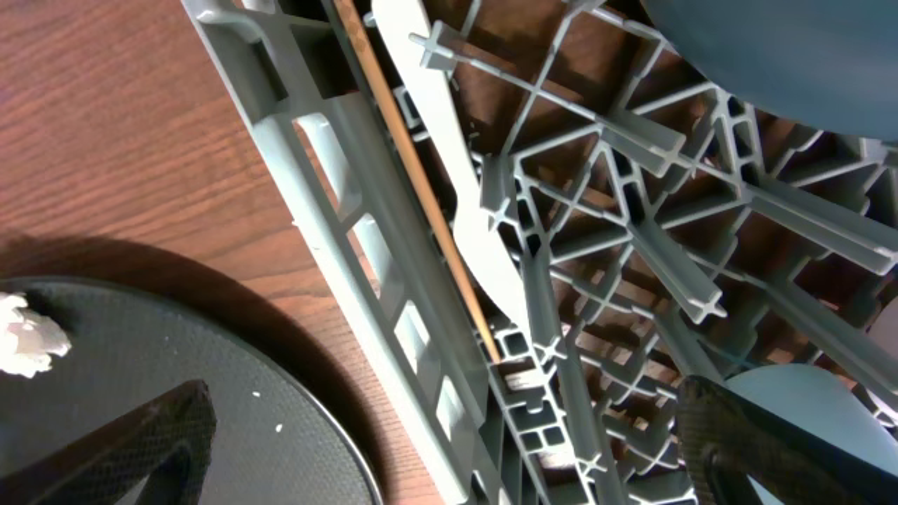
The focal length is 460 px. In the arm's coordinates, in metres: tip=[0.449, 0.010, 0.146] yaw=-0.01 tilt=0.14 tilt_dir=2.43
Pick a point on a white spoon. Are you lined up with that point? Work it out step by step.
White spoon: pixel (481, 248)
Going straight down, the gripper lands at: (474, 236)
Error right in the picture ≈ 0.004 m
Error up in the picture ≈ -0.007 m
Picture right, in the arm's axes = (cos(yaw), sin(yaw)) = (cos(-0.01), sin(-0.01)) = (1.000, -0.010)
Picture up, in the arm's axes = (-sin(yaw), cos(yaw)) = (0.010, 1.000)
Move = error right × picture right + error up × picture up = 0.004 × (1.000, -0.010) + (-0.007) × (0.010, 1.000) = (0.004, -0.007) m
Target = tip + move = (0.449, 0.010) + (0.004, -0.007) = (0.453, 0.003) m
Length of the move = √(0.004² + (-0.007)²) = 0.008 m
Lined up (within 0.02 m)? 0.008 < 0.02, so yes
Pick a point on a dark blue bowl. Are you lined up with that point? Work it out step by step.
Dark blue bowl: pixel (786, 56)
Going straight down, the gripper lands at: (474, 236)
Error right in the picture ≈ 0.087 m
Error up in the picture ≈ 0.074 m
Picture right, in the arm's axes = (cos(yaw), sin(yaw)) = (cos(-0.01), sin(-0.01)) = (1.000, -0.010)
Picture up, in the arm's axes = (-sin(yaw), cos(yaw)) = (0.010, 1.000)
Move = error right × picture right + error up × picture up = 0.087 × (1.000, -0.010) + 0.074 × (0.010, 1.000) = (0.088, 0.073) m
Target = tip + move = (0.449, 0.010) + (0.088, 0.073) = (0.537, 0.083) m
Length of the move = √(0.088² + 0.073²) = 0.114 m
Lined up (within 0.02 m)? 0.114 ≥ 0.02, so no
